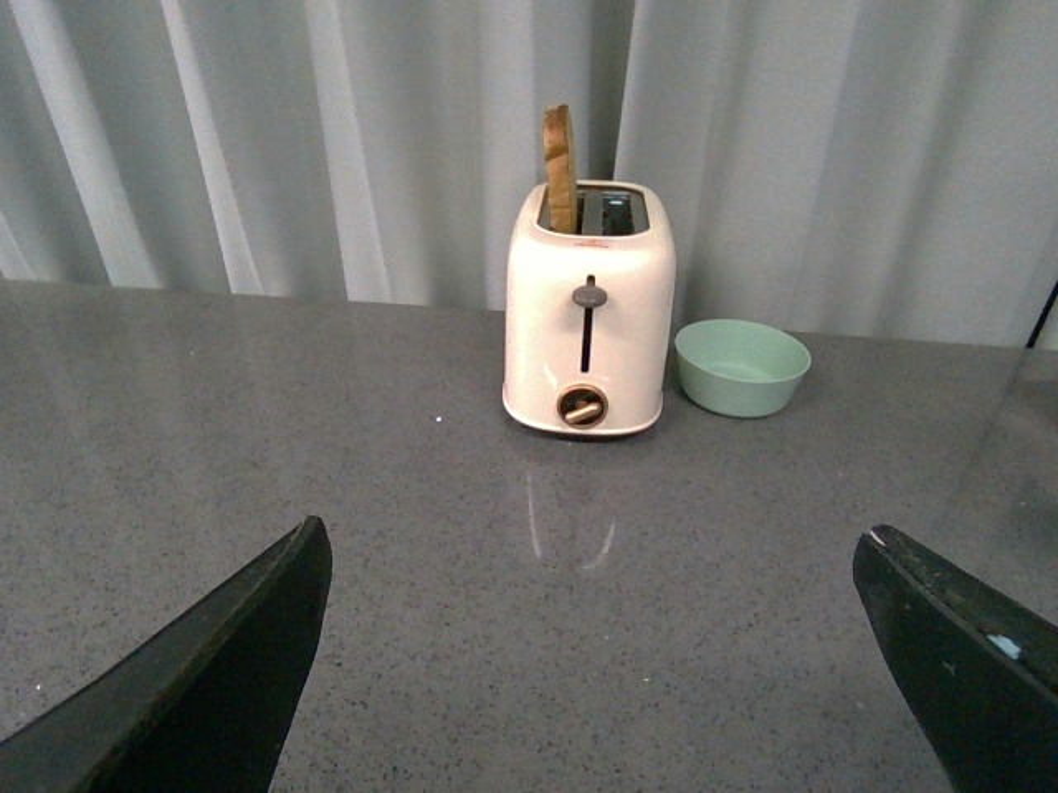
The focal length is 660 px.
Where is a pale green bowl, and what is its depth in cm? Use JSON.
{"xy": [741, 365], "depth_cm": 65.7}
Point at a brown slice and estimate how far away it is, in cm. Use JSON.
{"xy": [561, 169], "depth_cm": 50.4}
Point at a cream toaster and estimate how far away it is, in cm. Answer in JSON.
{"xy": [590, 309], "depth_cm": 47.0}
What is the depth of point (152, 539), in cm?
44.7
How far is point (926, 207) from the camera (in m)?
0.668
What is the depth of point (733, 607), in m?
0.404
